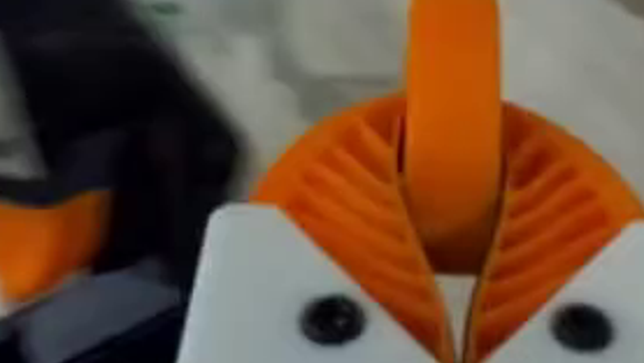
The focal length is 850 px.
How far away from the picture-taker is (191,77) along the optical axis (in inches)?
19.08

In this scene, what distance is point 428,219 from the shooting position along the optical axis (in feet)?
0.58

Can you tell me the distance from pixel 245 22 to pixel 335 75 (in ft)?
0.21

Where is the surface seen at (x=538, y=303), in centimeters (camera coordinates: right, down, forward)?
(4.0, 2.3, 15.5)

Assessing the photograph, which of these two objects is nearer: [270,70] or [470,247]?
[470,247]

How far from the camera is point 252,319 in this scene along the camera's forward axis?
0.15m

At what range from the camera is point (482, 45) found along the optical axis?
177mm

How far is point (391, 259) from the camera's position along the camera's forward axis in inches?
6.45

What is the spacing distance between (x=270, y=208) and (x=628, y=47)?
0.549 feet

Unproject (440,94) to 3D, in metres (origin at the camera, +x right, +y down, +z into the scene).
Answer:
(0.025, -0.018, 0.176)

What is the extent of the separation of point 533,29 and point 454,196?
15.3 cm

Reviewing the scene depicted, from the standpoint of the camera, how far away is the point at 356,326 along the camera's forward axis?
14.5 cm

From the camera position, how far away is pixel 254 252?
16.1 cm

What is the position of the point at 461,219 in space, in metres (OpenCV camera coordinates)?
(0.029, 0.008, 0.176)

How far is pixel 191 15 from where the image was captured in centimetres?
46.4

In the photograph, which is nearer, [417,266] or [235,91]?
[417,266]

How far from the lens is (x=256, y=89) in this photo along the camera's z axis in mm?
445

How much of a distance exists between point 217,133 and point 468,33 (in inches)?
12.16
